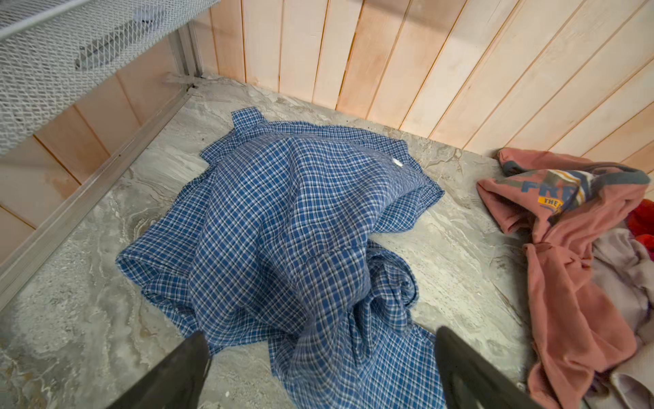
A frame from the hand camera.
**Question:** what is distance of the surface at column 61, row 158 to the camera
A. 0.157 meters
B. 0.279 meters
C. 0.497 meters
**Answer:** B.

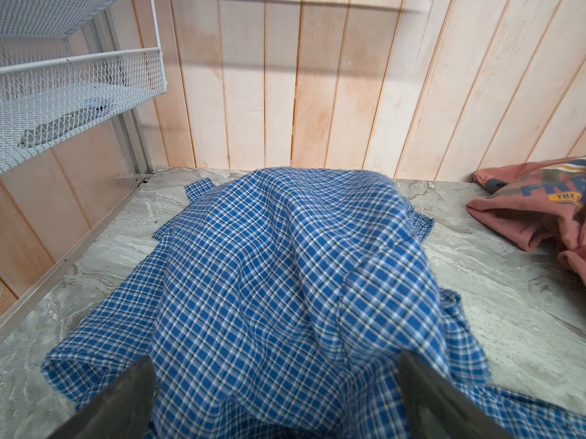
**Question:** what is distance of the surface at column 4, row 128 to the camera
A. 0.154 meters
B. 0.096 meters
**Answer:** A.

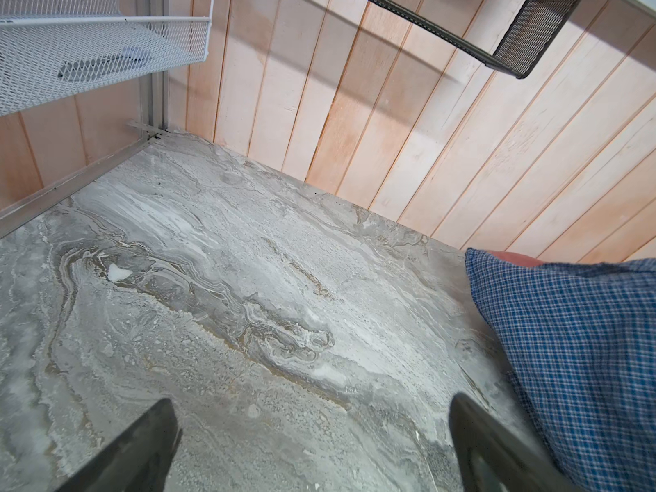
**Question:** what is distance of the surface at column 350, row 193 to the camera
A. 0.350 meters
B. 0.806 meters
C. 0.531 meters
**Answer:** C.

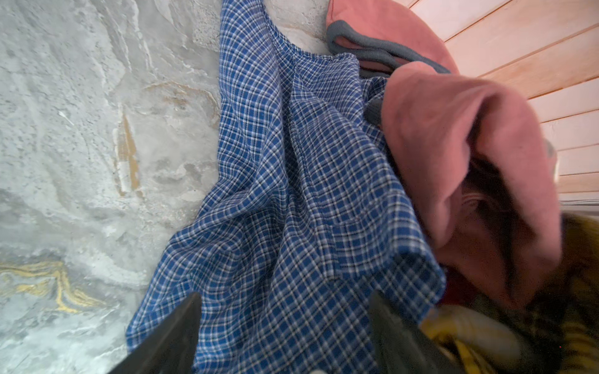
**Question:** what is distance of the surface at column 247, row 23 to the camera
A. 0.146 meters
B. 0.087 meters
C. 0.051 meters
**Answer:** A.

